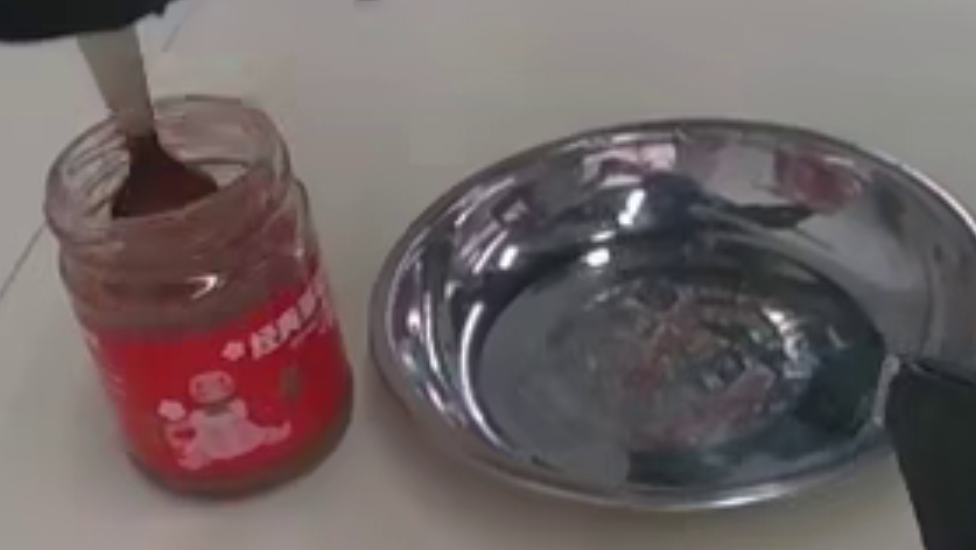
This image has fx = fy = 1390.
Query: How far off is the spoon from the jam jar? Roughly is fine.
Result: approximately 0.05 m
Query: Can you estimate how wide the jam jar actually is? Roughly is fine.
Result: approximately 0.05 m
